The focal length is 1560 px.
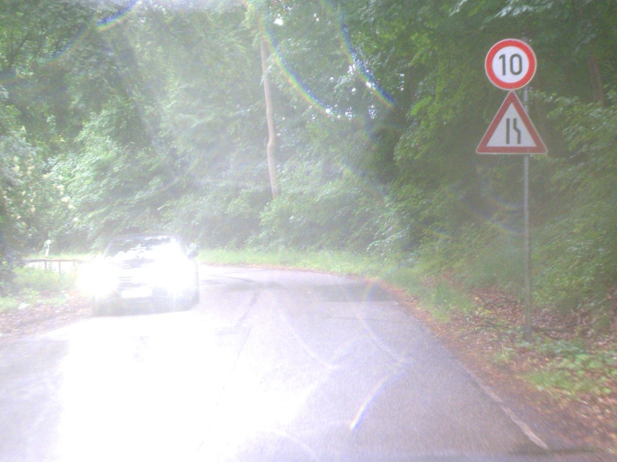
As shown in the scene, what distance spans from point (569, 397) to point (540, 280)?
14773 mm

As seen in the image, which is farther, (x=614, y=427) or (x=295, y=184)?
(x=295, y=184)

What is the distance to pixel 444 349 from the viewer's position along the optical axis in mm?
18440

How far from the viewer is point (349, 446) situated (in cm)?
1055

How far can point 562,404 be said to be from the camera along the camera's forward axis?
41.6 feet

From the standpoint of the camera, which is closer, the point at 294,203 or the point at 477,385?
the point at 477,385

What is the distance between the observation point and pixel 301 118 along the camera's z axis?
72.1 m

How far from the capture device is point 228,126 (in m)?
78.1

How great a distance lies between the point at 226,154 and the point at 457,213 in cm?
2982

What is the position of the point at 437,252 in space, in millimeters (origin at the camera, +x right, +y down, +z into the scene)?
(4094, 688, 49518)

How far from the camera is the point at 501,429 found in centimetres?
1146

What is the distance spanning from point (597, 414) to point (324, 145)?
5676cm

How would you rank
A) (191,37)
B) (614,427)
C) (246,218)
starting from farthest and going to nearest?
(246,218)
(191,37)
(614,427)

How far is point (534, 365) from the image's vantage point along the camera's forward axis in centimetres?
1552

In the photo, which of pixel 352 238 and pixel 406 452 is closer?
pixel 406 452

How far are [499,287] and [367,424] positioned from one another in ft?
63.6

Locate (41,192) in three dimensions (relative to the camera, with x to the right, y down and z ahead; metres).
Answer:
(-6.06, -0.88, 35.50)

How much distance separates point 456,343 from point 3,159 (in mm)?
16289

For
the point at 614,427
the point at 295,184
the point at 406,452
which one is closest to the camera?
the point at 406,452

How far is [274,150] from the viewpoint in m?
71.3

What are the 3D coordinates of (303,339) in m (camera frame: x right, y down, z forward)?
(-0.07, 1.34, 19.40)

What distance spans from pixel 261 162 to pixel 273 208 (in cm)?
591

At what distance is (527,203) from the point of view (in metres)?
43.8
